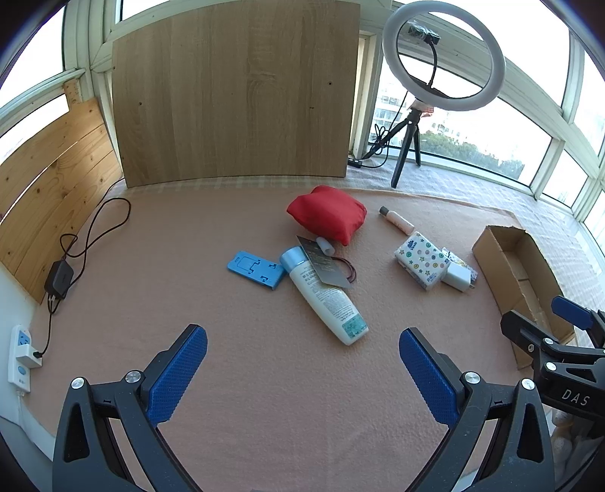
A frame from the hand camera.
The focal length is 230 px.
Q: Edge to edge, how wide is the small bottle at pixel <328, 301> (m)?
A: It's about 0.036 m across.
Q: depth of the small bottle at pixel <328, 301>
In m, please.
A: Depth: 0.261 m.
